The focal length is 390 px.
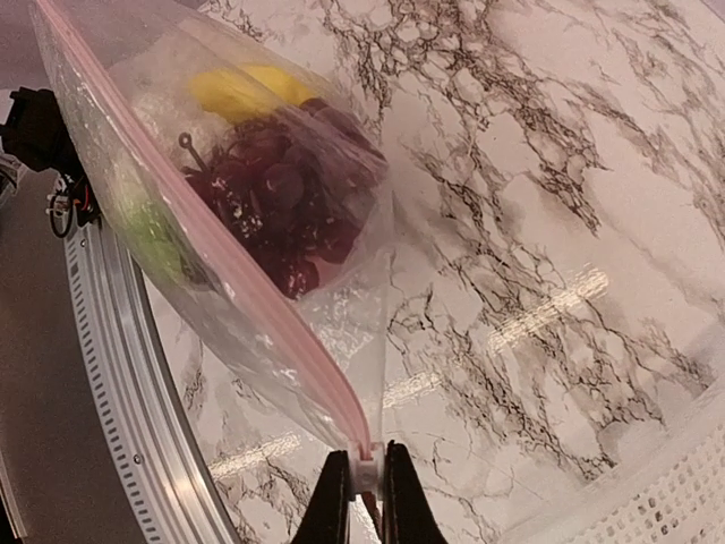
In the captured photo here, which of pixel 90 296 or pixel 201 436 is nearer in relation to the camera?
pixel 201 436

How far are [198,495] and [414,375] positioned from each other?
237 millimetres

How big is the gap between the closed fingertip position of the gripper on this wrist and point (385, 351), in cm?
19.1

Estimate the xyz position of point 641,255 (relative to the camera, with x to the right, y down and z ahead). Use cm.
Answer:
(21.6, -1.0, 23.8)

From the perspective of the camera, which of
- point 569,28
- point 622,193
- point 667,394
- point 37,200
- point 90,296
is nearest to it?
point 667,394

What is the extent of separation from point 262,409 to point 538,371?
218mm

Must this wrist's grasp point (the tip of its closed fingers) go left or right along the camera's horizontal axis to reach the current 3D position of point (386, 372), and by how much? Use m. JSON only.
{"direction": "right", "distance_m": 0.024}

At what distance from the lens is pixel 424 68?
0.322 m

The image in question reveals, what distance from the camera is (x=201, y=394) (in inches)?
12.84

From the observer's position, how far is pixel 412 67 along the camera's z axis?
326 mm

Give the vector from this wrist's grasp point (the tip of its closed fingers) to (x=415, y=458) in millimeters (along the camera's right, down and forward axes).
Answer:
(45, 87, 168)

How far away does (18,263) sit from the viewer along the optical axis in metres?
0.489

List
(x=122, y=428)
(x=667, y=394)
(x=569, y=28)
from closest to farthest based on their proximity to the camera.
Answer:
1. (x=667, y=394)
2. (x=569, y=28)
3. (x=122, y=428)

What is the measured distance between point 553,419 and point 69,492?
0.569 meters

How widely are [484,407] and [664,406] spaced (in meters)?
0.142

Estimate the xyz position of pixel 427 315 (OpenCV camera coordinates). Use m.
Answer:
(0.054, 0.034, 0.281)

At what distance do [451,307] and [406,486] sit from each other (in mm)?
212

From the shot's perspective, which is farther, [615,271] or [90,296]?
[90,296]

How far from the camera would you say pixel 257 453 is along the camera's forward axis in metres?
0.299

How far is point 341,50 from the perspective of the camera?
35.5 cm

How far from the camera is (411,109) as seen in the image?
1.041 feet

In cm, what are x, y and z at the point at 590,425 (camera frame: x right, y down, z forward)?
(16.9, 11.1, 22.8)

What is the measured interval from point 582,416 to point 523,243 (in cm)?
13.4

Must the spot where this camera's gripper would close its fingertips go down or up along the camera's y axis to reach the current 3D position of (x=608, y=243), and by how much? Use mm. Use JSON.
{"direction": "up", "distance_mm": 71}

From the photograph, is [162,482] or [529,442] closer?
[529,442]

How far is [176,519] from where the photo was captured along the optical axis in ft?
1.019

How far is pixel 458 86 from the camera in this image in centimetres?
30.8
